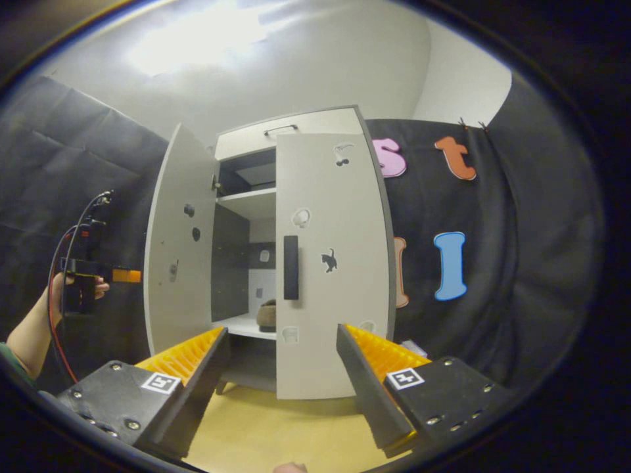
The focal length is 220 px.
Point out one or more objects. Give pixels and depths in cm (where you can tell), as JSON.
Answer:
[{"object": "shoe cabinet", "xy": [284, 127], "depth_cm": 49.8}, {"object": "yellow floor", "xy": [266, 434]}]

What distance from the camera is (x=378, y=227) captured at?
1.378 feet

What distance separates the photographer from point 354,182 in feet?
1.476

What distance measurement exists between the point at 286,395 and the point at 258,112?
2.039 meters

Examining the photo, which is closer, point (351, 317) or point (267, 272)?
point (351, 317)

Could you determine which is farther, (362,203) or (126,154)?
(126,154)

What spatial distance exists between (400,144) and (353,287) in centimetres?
71.8

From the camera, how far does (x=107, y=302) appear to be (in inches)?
16.51

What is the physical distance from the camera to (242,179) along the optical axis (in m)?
0.701

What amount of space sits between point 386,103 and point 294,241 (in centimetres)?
203.8

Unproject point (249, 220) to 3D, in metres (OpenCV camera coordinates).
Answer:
(-0.240, -0.068, 0.739)

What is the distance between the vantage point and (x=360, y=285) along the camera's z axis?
39.9cm

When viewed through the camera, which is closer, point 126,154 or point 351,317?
point 351,317

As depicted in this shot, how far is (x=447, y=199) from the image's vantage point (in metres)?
0.685

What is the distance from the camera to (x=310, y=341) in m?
0.383

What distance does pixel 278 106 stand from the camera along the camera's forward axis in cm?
148.7

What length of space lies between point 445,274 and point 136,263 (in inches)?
46.81

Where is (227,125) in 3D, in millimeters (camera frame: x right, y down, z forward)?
(-727, -1139, 1507)
